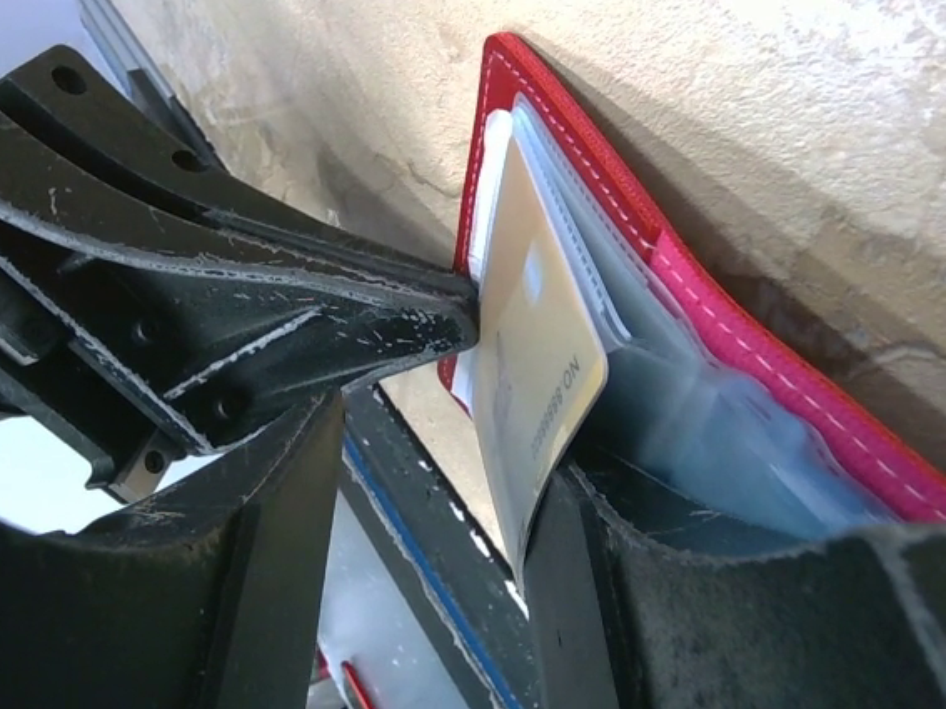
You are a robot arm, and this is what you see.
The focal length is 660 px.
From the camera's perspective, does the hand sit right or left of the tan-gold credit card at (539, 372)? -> left
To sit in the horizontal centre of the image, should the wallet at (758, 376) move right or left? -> left
